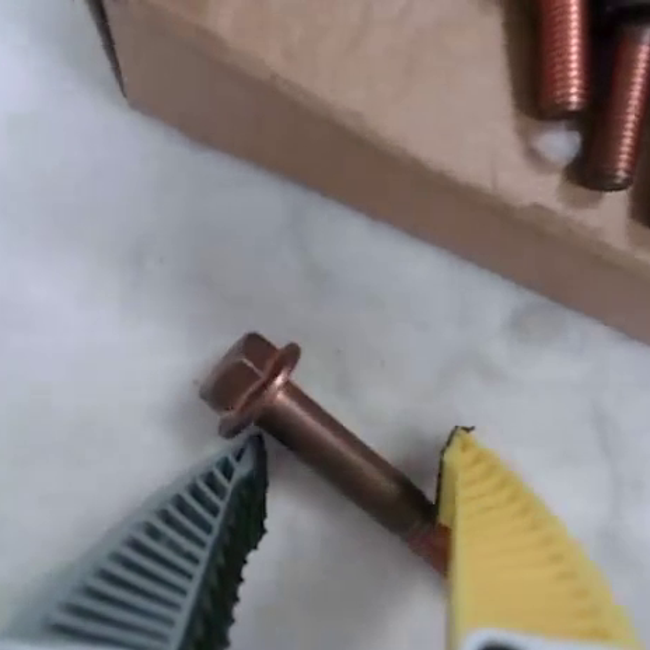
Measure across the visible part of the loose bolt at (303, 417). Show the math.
Actual size ≈ 5.1 cm
Opposite edges: (216, 362), (424, 494)
Size in pixels = √((424 - 216)² + (494 - 362)²) = 246 px
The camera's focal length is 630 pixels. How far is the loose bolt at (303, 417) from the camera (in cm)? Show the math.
Distance = focal length · actual size / size in pixels = 630 · 5.1 / 246 = 13.1 cm
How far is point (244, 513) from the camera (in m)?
0.114
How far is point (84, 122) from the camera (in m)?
0.126
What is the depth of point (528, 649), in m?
0.075
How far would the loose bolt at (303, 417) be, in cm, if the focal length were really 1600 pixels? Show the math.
Distance = focal length · actual size / size in pixels = 1600 · 5.1 / 246 = 33.2 cm
